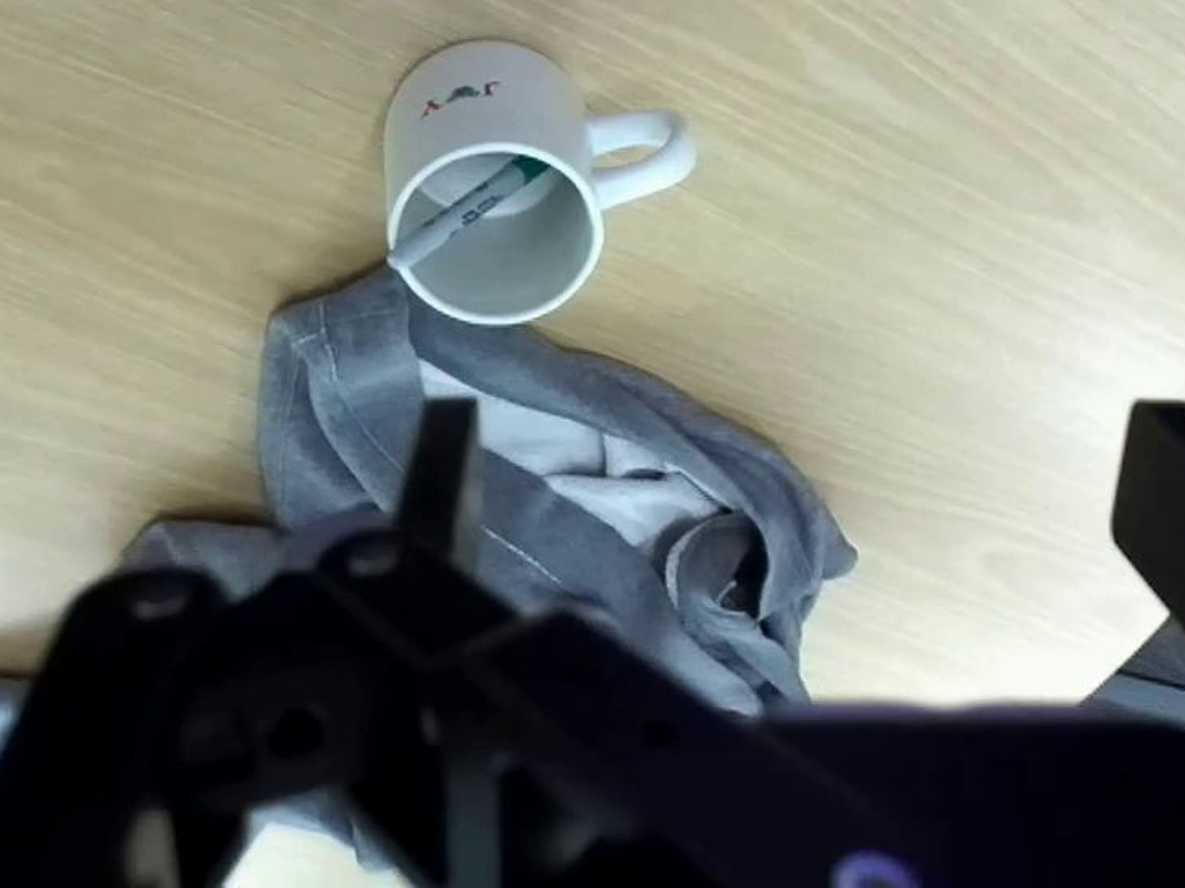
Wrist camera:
[request] I need the width of the white mug at (506, 123). Measure in cm. Tell me briefly.
[reply] 11.1 centimeters or so.
[request] In three-dimensional space, how far apart are the white mug at (506, 123) and the marker at (470, 213) in cm? Tell me briefly.
[reply] Estimated: 4.6 centimeters.
